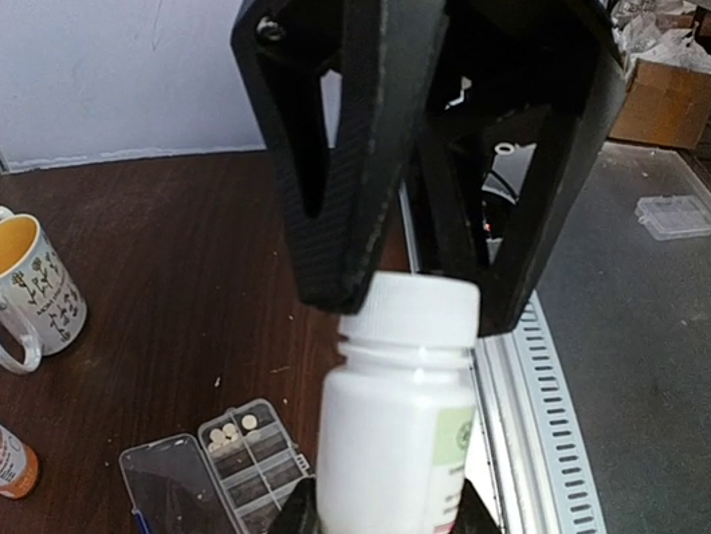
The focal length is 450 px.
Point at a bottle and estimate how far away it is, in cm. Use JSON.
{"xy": [399, 404], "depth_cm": 7.0}
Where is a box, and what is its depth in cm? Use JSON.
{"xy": [670, 99], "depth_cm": 62.7}
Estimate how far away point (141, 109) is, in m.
0.609
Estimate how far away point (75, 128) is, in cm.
61.4
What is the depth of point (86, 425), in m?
0.327
